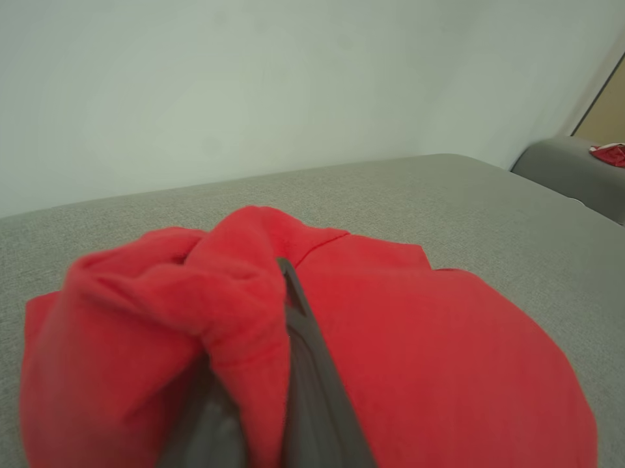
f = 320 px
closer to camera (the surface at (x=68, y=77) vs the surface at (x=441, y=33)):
The surface at (x=68, y=77)
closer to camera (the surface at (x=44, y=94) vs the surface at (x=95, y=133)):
The surface at (x=44, y=94)
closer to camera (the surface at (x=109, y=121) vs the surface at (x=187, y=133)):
The surface at (x=109, y=121)
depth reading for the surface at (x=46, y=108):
11 inches
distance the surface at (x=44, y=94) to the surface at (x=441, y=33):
23 inches
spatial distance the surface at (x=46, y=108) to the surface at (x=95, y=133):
2 inches
